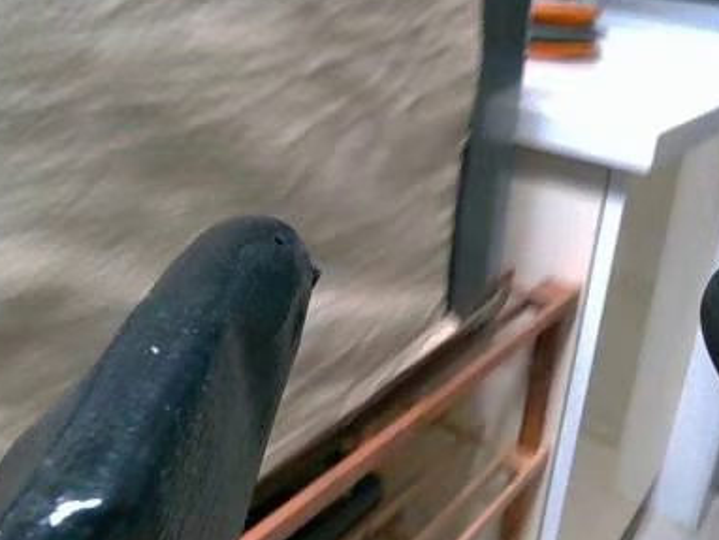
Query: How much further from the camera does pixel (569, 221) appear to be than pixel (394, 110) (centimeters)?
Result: 26.0 cm behind.
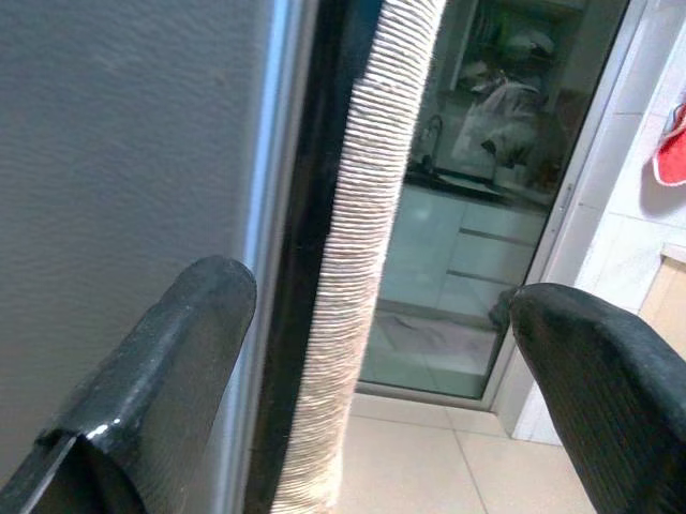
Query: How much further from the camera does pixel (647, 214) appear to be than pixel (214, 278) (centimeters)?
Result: 102.4 cm behind.
